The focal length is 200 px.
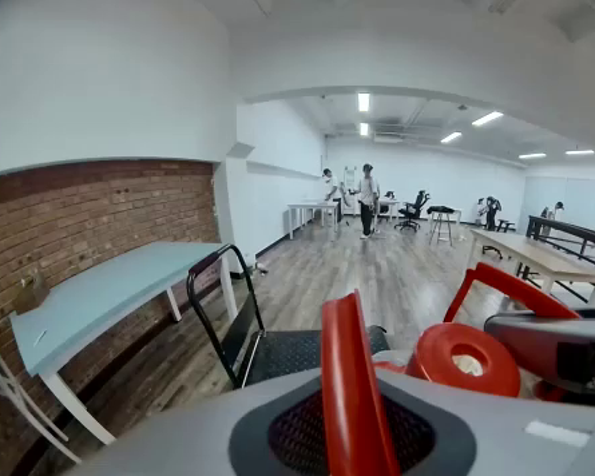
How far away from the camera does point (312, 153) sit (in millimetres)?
5601

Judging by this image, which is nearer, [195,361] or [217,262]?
[195,361]

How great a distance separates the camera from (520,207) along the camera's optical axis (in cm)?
464.4

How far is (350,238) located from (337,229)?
957 millimetres

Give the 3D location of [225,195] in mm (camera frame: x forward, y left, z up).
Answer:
(2301, 817, 480)

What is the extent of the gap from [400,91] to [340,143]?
16.926 feet

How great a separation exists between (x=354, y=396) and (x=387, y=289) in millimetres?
2234

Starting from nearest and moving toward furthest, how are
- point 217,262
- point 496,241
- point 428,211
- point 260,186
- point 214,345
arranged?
point 214,345, point 496,241, point 217,262, point 260,186, point 428,211

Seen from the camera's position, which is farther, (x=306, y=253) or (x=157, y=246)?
(x=306, y=253)

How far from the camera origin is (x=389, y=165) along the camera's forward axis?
20.153ft

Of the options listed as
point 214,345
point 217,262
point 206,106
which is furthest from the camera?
point 217,262

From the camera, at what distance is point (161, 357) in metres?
1.249

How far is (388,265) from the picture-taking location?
2.678 m

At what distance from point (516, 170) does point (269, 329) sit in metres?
8.941

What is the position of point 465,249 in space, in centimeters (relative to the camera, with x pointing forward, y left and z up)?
(324.7, -343.1, -13.6)

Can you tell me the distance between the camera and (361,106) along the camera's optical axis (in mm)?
3711

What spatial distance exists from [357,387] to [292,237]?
4.234 m

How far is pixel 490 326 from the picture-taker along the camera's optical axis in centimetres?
9.5

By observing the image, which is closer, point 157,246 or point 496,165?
point 157,246

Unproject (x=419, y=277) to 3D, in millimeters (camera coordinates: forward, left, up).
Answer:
(2221, -1540, -481)

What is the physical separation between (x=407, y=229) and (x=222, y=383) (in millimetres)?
5502

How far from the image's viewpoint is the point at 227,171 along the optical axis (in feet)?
7.382

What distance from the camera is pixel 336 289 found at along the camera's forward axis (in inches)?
82.71
